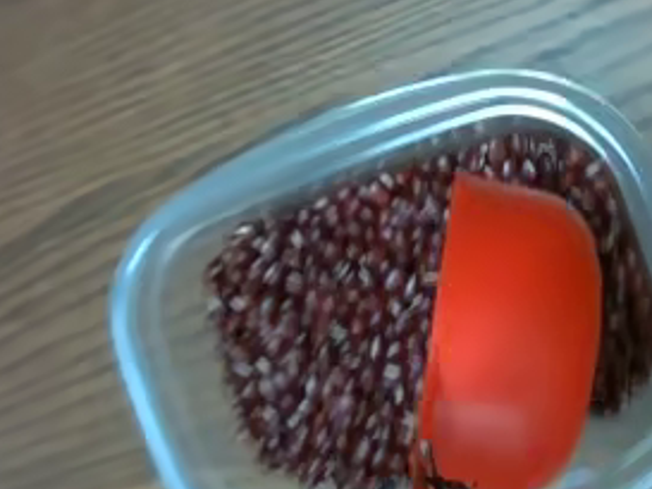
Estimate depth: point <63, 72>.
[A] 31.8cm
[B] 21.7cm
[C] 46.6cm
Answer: [A] 31.8cm
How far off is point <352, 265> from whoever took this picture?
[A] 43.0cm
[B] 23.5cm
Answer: [B] 23.5cm
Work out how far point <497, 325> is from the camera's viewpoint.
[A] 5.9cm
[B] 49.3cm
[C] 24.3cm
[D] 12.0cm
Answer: [D] 12.0cm
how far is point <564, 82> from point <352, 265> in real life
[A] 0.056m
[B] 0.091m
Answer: [B] 0.091m
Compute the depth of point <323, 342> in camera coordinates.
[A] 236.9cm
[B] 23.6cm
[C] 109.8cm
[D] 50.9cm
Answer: [B] 23.6cm
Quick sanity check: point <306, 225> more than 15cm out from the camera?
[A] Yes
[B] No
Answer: [A] Yes
